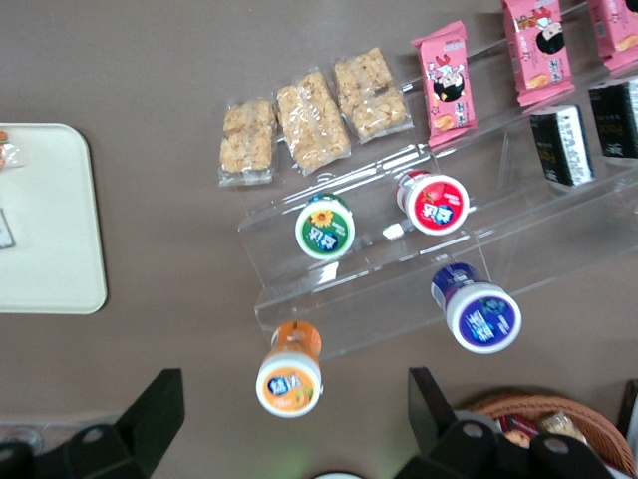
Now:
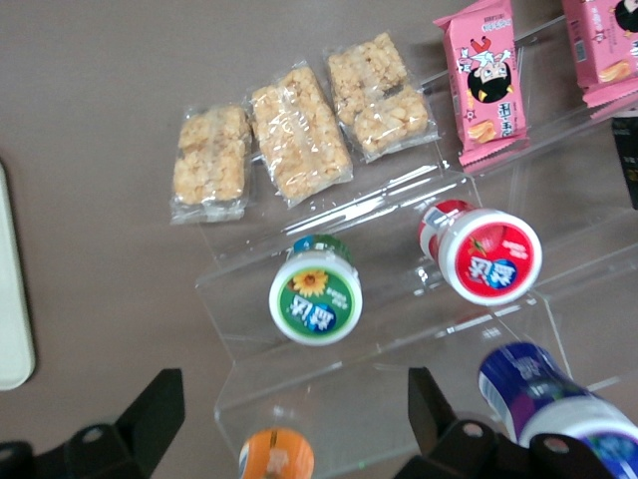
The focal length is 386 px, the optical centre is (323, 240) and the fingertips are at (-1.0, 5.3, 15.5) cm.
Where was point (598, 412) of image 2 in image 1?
[489, 288]
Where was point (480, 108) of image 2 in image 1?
[442, 105]
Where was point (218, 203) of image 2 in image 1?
[254, 171]
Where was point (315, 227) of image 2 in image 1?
[323, 189]
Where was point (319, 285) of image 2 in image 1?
[327, 220]
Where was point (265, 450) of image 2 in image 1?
[289, 331]
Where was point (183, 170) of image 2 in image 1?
[227, 147]
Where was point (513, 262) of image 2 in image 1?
[451, 207]
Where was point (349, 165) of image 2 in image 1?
[348, 145]
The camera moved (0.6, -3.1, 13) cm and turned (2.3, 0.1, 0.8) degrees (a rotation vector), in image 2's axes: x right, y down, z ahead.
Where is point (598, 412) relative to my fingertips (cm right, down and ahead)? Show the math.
In image 1: (489, 288)
Lens distortion: small
Without the rotation = (489, 288) rotated by (-2.3, -0.1, -0.8) degrees = (490, 301)
Disparity in y = 301 - 412 = -111 px
Pixels from centre = 301 - 240 = 61 px
Depth = (focal length * move down - pixels from centre * move ahead) / disparity = (386 * (-3.1) - 61 * 13) / (-111) = (-1196.6 - 793) / (-111) = -1989.6 / (-111) = 17.9 cm
Right of the camera: about 12.9 cm
Down from the camera: about 8.1 cm
From the fingertips = (right, down, depth) - fingertips = (12.9, 8.1, 17.9) - (-1.0, 5.3, 15.5) = (13.9, 2.8, 2.4) cm
Between the fingers? no
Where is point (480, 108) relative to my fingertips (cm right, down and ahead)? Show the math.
In image 1: (442, 105)
Lens distortion: small
Without the rotation = (442, 105) rotated by (-2.3, -0.1, -0.8) degrees = (438, 121)
Disparity in x = 438 - 480 = -42 px
Pixels from centre = 438 - 323 = 115 px
Depth = (focal length * move right - pixels from centre * move ahead) / disparity = (386 * 0.6 - 115 * 13) / (-42) = (231.6 - 1495) / (-42) = -1263.4 / (-42) = 30.1 cm
Right of the camera: about 12.5 cm
Down from the camera: about -10.4 cm
From the fingertips = (right, down, depth) - fingertips = (12.5, -10.4, 30.1) - (-1.0, 5.3, 15.5) = (13.5, -15.7, 14.6) cm
Between the fingers? no
